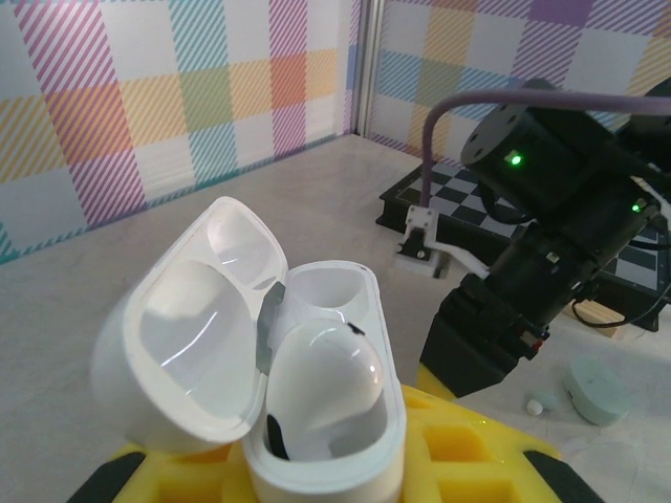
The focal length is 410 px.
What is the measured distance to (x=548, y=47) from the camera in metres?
0.66

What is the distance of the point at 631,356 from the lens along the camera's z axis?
41.7cm

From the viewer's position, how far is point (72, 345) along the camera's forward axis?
38.7cm

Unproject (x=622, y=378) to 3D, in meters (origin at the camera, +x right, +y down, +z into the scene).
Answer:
(0.283, 0.122, 0.393)

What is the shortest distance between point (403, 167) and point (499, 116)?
1.644 ft

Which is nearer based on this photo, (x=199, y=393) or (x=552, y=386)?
(x=199, y=393)

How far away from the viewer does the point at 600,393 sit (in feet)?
1.14

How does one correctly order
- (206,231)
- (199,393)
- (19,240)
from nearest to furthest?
(199,393), (206,231), (19,240)

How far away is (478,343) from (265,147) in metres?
0.59

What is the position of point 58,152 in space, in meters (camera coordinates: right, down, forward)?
(-0.333, -0.123, 0.500)

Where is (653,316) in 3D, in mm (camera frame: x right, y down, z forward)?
(354, 70, 445)

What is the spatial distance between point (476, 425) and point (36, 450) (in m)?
0.36

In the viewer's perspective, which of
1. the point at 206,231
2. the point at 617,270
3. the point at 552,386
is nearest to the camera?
the point at 206,231

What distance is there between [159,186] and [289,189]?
0.652 ft

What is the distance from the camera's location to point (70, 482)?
0.949ft

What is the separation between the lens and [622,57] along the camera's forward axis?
603mm

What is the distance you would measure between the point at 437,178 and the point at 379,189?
3.87 inches

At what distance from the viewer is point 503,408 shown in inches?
14.14

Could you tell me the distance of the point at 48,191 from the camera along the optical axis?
1.669 feet

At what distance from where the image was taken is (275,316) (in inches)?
3.02

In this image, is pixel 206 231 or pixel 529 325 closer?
pixel 206 231

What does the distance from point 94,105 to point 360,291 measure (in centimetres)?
55.1

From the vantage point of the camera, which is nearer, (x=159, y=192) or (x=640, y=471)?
(x=640, y=471)
